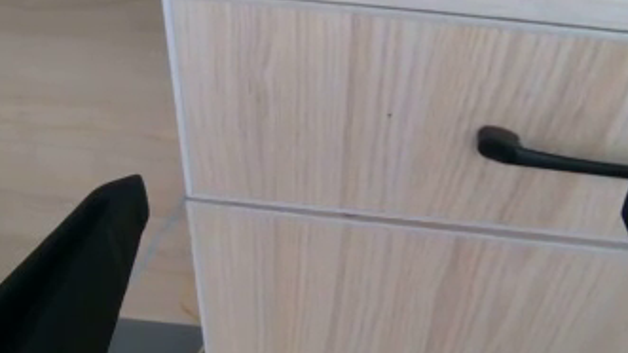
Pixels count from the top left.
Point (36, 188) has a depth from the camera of 114.0 centimetres.
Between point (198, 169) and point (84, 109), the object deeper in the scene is point (84, 109).
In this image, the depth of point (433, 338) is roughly 46.1 centimetres.
